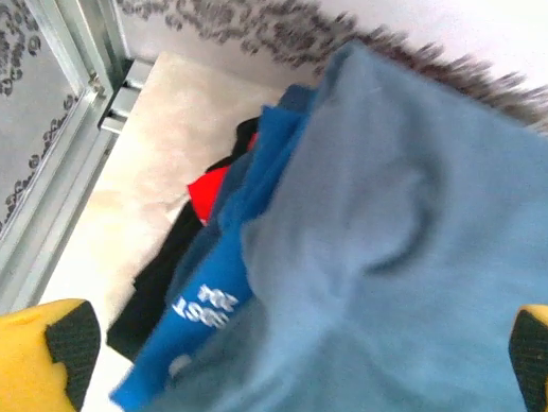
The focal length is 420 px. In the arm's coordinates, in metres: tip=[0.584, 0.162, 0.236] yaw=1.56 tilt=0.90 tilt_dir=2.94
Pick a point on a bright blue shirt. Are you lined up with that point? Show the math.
Bright blue shirt: at (217, 290)
Going straight down, the gripper lands at: (250, 338)
Offset right in the picture ≈ -0.014 m
Offset up in the picture ≈ 0.021 m
Picture right, in the arm's axes = (cos(yaw), sin(yaw)) = (cos(1.56), sin(1.56)) = (0.011, 1.000)
Picture up, in the arm's axes = (-sin(yaw), cos(yaw)) = (-1.000, 0.011)
Move = offset right × picture right + offset up × picture up = -0.014 × (0.011, 1.000) + 0.021 × (-1.000, 0.011) = (-0.021, -0.014) m
Goal = tip + move = (0.584, 0.162) + (-0.021, -0.014) = (0.563, 0.148) m
Length of the move = √((-0.021)² + (-0.014)²) = 0.025 m
Lined up (within 0.02 m)? 0.025 ≥ 0.02, so no
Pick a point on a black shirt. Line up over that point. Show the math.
Black shirt: at (154, 295)
Going straight down, the gripper lands at: (250, 338)
Offset right in the picture ≈ -0.050 m
Offset up in the picture ≈ 0.027 m
Picture right, in the arm's axes = (cos(yaw), sin(yaw)) = (cos(1.56), sin(1.56)) = (0.011, 1.000)
Picture up, in the arm's axes = (-sin(yaw), cos(yaw)) = (-1.000, 0.011)
Move = offset right × picture right + offset up × picture up = -0.050 × (0.011, 1.000) + 0.027 × (-1.000, 0.011) = (-0.028, -0.050) m
Goal = tip + move = (0.584, 0.162) + (-0.028, -0.050) = (0.556, 0.112) m
Length of the move = √((-0.028)² + (-0.050)²) = 0.057 m
Lined up already (within 0.02 m)? 0.057 ≥ 0.02, so no
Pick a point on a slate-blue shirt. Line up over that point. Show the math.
Slate-blue shirt: at (413, 263)
Going straight down, the gripper lands at: (250, 338)
Offset right in the picture ≈ 0.066 m
Offset up in the picture ≈ 0.031 m
Picture right, in the arm's axes = (cos(yaw), sin(yaw)) = (cos(1.56), sin(1.56)) = (0.011, 1.000)
Picture up, in the arm's axes = (-sin(yaw), cos(yaw)) = (-1.000, 0.011)
Move = offset right × picture right + offset up × picture up = 0.066 × (0.011, 1.000) + 0.031 × (-1.000, 0.011) = (-0.030, 0.066) m
Goal = tip + move = (0.584, 0.162) + (-0.030, 0.066) = (0.554, 0.228) m
Length of the move = √((-0.030)² + 0.066²) = 0.072 m
Lined up already (within 0.02 m)? 0.072 ≥ 0.02, so no
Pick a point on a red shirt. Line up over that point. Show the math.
Red shirt: at (207, 198)
Going straight down, the gripper lands at: (250, 338)
Offset right in the picture ≈ -0.024 m
Offset up in the picture ≈ 0.077 m
Picture right, in the arm's axes = (cos(yaw), sin(yaw)) = (cos(1.56), sin(1.56)) = (0.011, 1.000)
Picture up, in the arm's axes = (-sin(yaw), cos(yaw)) = (-1.000, 0.011)
Move = offset right × picture right + offset up × picture up = -0.024 × (0.011, 1.000) + 0.077 × (-1.000, 0.011) = (-0.077, -0.023) m
Goal = tip + move = (0.584, 0.162) + (-0.077, -0.023) = (0.507, 0.139) m
Length of the move = √((-0.077)² + (-0.023)²) = 0.080 m
Lined up already (within 0.02 m)? 0.080 ≥ 0.02, so no
